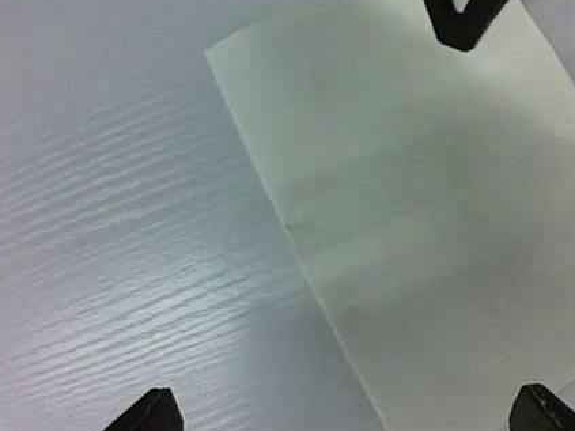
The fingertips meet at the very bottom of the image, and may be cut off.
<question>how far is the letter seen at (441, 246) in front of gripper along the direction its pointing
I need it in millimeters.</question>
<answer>84</answer>
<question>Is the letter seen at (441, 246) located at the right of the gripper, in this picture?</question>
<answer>Yes.</answer>
